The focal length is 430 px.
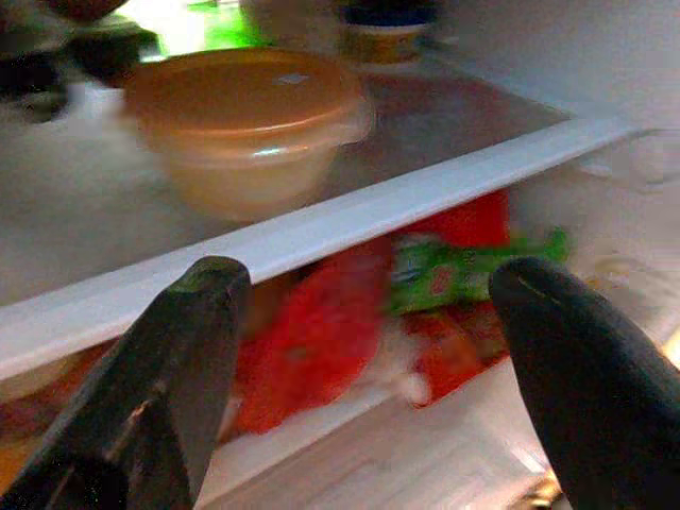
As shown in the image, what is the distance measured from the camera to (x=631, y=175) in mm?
338

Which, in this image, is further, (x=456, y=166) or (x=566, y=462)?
(x=456, y=166)

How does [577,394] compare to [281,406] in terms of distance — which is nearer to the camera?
[577,394]

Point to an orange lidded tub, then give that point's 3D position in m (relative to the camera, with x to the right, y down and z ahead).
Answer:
(250,128), at (-0.039, -0.053, 0.182)

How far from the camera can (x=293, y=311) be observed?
0.996 feet

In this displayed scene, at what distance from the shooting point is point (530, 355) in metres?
0.084

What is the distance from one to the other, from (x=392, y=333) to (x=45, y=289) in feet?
0.771

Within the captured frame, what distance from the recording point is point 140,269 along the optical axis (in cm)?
20.1

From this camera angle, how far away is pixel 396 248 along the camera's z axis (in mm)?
326

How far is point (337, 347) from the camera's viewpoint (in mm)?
325

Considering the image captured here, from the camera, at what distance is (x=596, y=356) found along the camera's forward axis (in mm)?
64

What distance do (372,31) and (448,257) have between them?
260 mm

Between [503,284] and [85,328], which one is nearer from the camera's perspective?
[503,284]

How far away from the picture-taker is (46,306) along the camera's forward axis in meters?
0.183

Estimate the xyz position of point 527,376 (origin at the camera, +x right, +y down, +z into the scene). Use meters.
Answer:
(0.037, 0.025, 0.088)

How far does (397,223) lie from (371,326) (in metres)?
0.124

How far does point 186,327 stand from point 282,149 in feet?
0.431

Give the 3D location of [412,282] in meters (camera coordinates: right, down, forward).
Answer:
(0.054, 0.021, 0.336)
